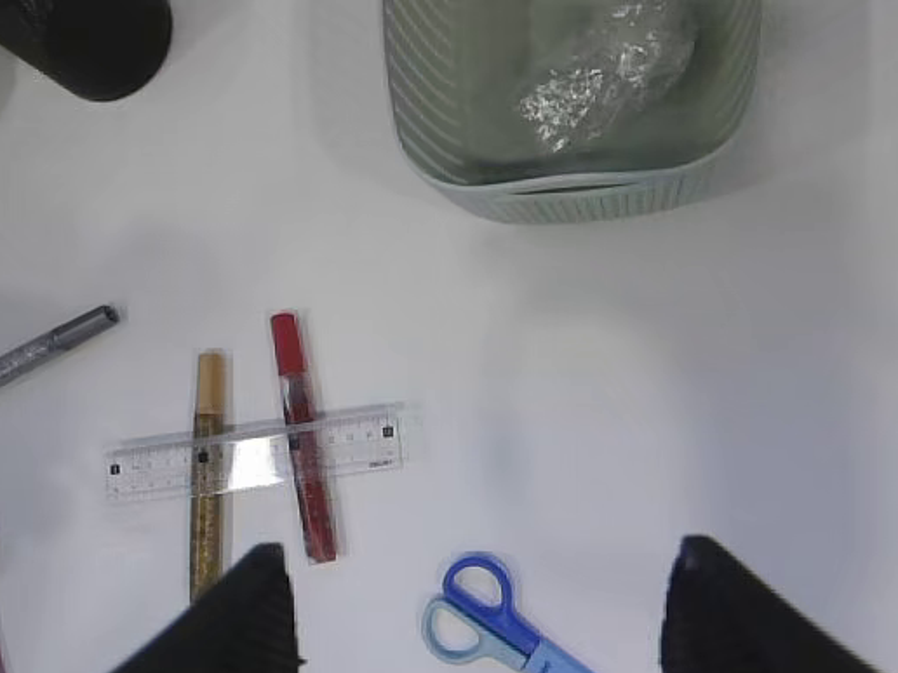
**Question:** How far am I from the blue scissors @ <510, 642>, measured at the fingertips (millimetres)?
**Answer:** 302 mm

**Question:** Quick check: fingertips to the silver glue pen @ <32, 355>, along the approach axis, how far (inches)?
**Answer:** 13.7 in

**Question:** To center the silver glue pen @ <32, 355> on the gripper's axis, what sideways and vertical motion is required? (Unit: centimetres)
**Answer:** left 23.9 cm, down 11.0 cm

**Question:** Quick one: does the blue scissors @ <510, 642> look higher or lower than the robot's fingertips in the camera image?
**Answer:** lower

